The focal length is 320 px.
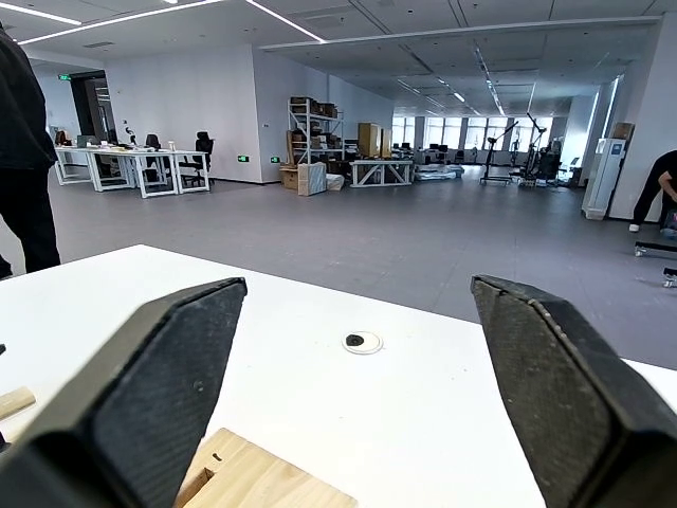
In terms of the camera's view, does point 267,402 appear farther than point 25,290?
No

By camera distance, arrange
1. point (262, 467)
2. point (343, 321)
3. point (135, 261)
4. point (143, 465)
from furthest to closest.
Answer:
point (135, 261) > point (343, 321) > point (262, 467) > point (143, 465)

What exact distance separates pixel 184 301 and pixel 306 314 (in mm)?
459

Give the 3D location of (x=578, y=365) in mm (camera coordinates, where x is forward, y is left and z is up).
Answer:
(57, -40, -17)

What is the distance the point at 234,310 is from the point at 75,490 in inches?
2.07

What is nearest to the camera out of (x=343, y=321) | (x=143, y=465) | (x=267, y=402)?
(x=143, y=465)

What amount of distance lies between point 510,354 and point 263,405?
32.4cm

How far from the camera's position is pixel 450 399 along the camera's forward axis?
1.183 ft

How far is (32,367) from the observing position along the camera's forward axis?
39.0cm

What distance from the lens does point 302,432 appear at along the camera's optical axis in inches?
12.44

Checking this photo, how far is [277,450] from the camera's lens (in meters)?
0.297

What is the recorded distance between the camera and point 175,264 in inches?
28.21

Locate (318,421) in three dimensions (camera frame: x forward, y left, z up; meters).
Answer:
(0.327, 0.034, -0.156)

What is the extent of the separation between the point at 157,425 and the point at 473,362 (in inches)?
16.55

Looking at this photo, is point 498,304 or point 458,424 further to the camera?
point 458,424

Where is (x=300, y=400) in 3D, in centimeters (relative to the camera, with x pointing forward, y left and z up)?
(35.3, 5.6, -14.5)

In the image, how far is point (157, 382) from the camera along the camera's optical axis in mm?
62

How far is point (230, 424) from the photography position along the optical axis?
1.058ft

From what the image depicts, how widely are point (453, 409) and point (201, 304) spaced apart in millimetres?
338

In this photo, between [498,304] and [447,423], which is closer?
[498,304]

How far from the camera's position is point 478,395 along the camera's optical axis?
36.6cm

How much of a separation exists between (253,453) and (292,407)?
8.1 cm

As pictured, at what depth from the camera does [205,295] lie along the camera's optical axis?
0.080 metres
